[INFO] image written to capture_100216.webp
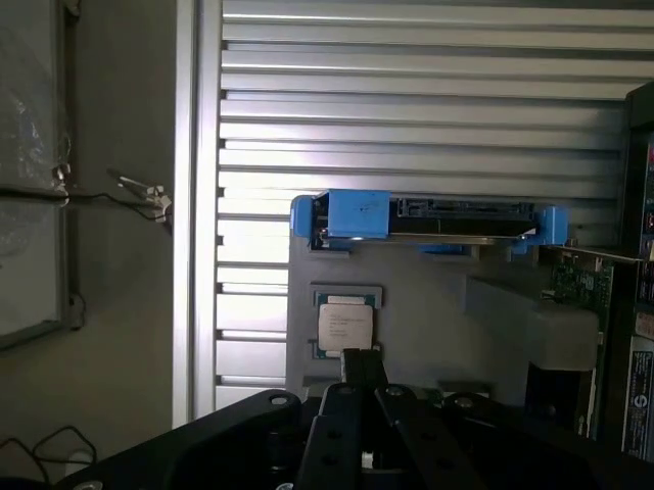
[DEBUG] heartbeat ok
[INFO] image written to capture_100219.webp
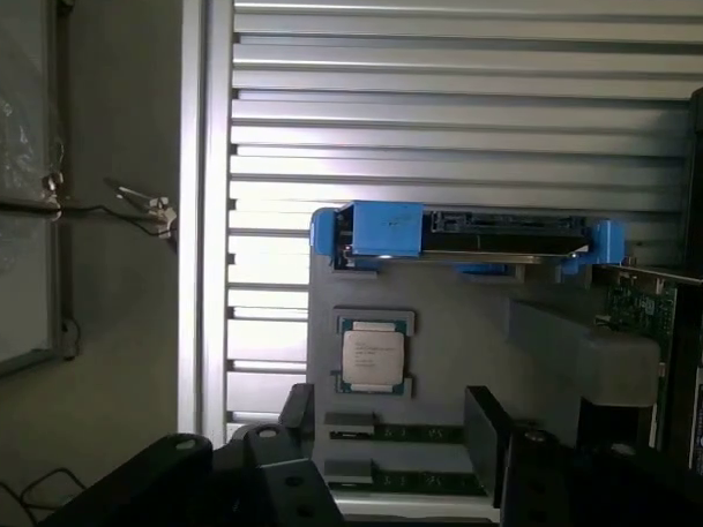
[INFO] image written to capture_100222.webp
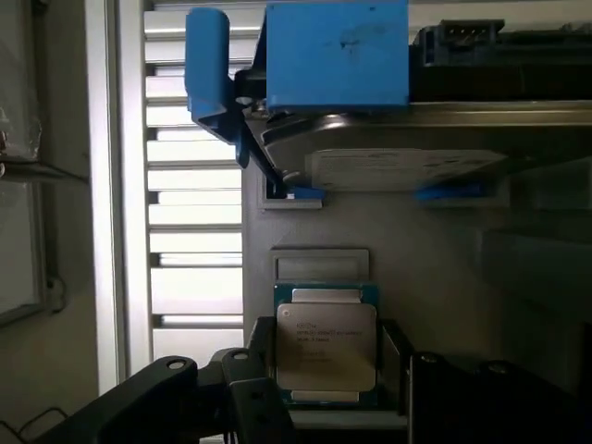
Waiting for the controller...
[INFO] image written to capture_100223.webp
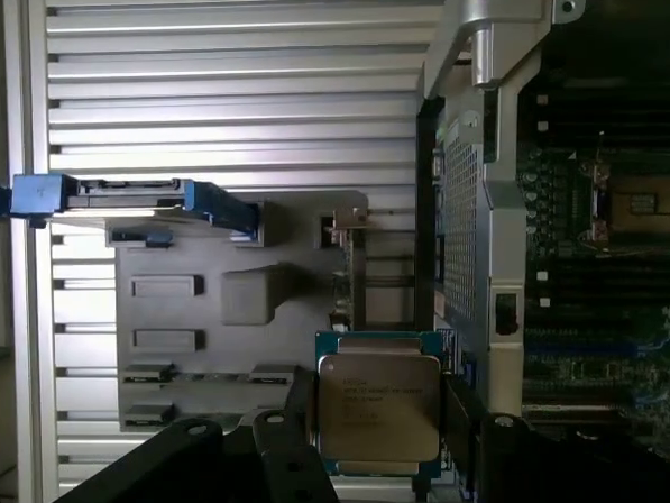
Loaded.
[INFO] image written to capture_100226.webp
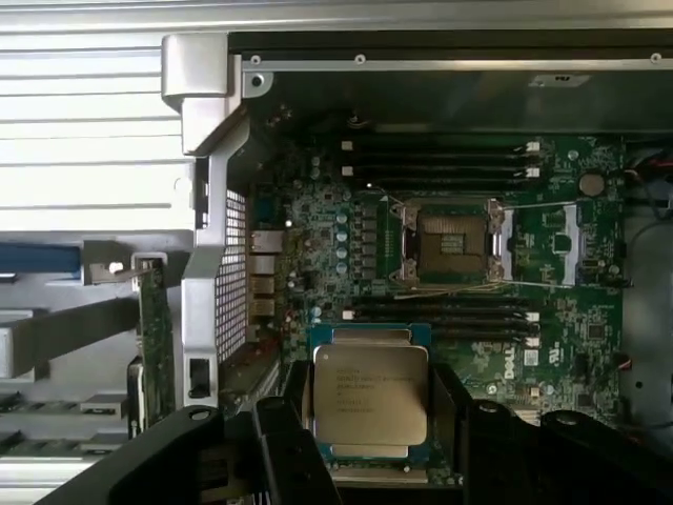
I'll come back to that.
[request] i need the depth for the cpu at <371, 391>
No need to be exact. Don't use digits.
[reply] Thirteen centimetres
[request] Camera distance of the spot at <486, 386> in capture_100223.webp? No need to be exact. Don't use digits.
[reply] Twenty-one centimetres
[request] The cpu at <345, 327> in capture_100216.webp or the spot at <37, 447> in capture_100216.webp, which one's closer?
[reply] The cpu at <345, 327> in capture_100216.webp
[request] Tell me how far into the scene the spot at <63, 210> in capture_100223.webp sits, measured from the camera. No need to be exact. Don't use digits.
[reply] Twenty-three centimetres
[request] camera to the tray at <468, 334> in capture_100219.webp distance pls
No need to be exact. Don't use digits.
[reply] Thirty-two centimetres
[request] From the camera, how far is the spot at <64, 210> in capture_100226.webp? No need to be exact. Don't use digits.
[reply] Thirty-eight centimetres
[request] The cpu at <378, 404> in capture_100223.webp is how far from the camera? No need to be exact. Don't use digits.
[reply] Fourteen centimetres
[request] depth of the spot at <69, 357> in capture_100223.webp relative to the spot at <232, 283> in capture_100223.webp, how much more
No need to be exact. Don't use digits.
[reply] Sixteen centimetres
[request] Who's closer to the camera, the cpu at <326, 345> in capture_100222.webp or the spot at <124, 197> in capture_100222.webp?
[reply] The cpu at <326, 345> in capture_100222.webp
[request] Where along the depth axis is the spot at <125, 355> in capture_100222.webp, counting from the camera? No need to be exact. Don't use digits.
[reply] Twenty-four centimetres
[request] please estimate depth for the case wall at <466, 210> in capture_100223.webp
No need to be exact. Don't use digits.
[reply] Twenty-five centimetres
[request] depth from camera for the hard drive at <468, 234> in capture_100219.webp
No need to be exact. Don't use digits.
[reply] Eighteen centimetres
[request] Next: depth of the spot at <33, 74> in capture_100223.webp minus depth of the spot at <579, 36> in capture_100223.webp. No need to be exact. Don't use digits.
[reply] Fourteen centimetres
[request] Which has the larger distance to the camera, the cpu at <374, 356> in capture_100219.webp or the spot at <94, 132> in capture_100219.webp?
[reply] The spot at <94, 132> in capture_100219.webp
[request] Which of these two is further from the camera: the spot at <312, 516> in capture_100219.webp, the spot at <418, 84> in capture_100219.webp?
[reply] The spot at <418, 84> in capture_100219.webp
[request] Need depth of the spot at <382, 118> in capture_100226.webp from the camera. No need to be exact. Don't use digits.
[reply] Thirty-two centimetres
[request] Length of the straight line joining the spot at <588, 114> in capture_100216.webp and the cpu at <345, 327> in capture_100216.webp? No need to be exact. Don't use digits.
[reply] Twenty-six centimetres
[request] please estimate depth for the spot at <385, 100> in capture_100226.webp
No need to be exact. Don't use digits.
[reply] Twenty-six centimetres
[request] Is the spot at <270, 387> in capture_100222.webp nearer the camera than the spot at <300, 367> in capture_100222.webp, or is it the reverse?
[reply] The spot at <270, 387> in capture_100222.webp
